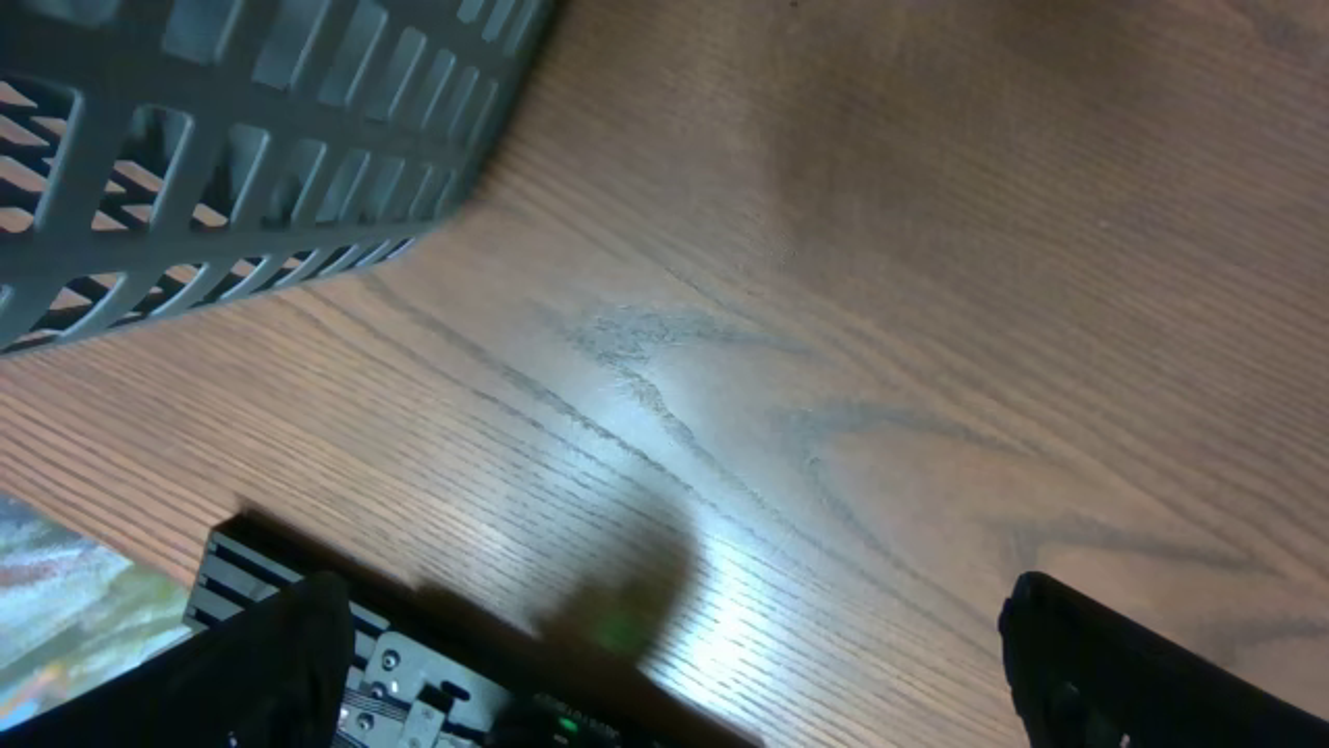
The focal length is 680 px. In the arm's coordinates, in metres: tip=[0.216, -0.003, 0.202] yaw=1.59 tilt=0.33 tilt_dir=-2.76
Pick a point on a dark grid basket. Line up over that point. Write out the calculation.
Dark grid basket: pixel (246, 138)
Going straight down, the gripper lands at: (721, 378)
Error right in the picture: about -0.104 m
Error up in the picture: about 0.076 m
Picture right, in the arm's axes = (cos(yaw), sin(yaw)) = (cos(1.59), sin(1.59)) = (-0.019, 1.000)
Picture up, in the arm's axes = (-sin(yaw), cos(yaw)) = (-1.000, -0.019)
Move = error right * picture right + error up * picture up = -0.104 * (-0.019, 1.000) + 0.076 * (-1.000, -0.019) = (-0.074, -0.105) m
New position = tip + move = (0.216, -0.003) + (-0.074, -0.105) = (0.142, -0.108) m
Length of the move = sqrt((-0.074)^2 + (-0.105)^2) = 0.128 m
Lined up to begin with (within 0.02 m)? 0.128 >= 0.02, so no
